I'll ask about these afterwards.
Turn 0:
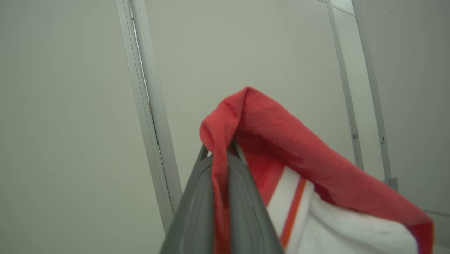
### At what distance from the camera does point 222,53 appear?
about 56.6 cm

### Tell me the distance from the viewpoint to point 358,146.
about 97.2 cm

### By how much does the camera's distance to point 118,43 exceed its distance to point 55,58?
about 6.6 cm

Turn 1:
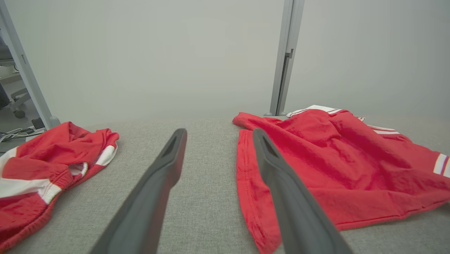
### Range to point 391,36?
about 61.5 cm

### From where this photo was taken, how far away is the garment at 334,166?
about 24.8 cm

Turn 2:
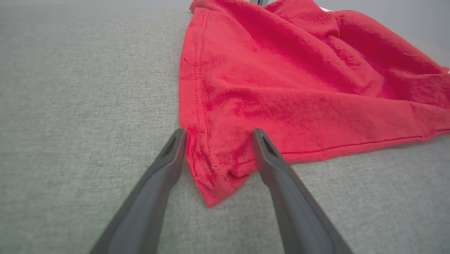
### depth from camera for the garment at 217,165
about 9.9 cm

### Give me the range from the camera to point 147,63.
about 15.6 cm

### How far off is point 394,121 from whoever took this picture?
about 12.9 cm

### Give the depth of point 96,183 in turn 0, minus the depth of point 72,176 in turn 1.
14.0 cm

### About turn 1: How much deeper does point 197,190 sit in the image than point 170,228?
about 4.3 cm

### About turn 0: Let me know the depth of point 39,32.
about 33.7 cm

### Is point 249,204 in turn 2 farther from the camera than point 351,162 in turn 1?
no

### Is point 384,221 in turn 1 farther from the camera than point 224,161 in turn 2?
yes

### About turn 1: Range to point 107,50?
about 62.2 cm

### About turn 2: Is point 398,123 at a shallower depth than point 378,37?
yes

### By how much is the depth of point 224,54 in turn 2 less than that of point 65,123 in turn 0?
20.6 cm

